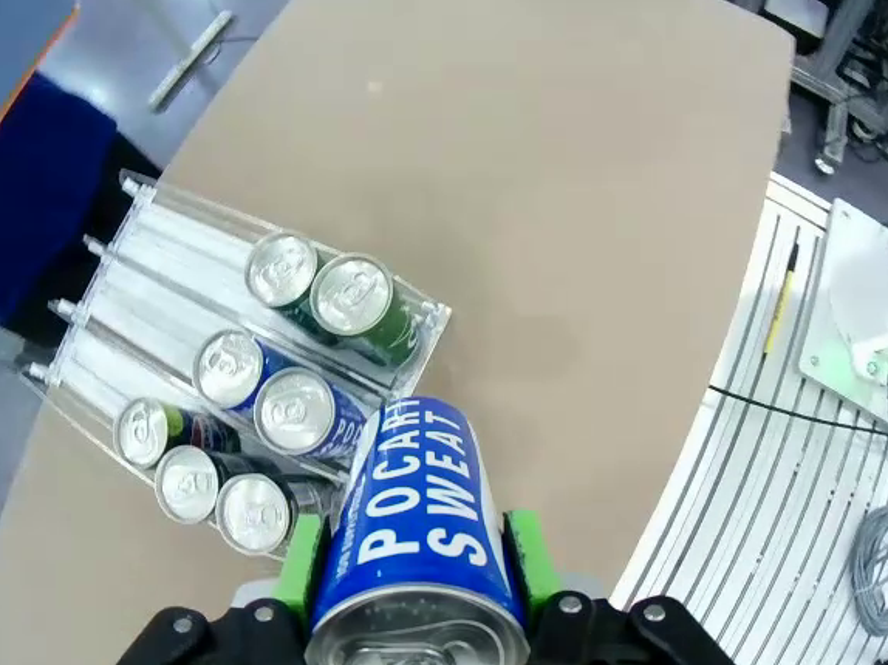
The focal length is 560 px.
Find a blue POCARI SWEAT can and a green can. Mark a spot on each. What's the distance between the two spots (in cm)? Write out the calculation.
Blue POCARI SWEAT can: at (305, 416), depth ≈ 32.5 cm
Green can: at (358, 303), depth ≈ 33.4 cm
Offset across the image ≈ 7.4 cm
Depth offset = 33.4 − 32.5 = 0.9 cm
Total distance = √(offset across the image² + depth offset²) = √(7.4² + 0.9²) = 7.5 cm
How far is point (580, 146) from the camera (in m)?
0.483
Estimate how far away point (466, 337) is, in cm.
46.4
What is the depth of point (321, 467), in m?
0.395
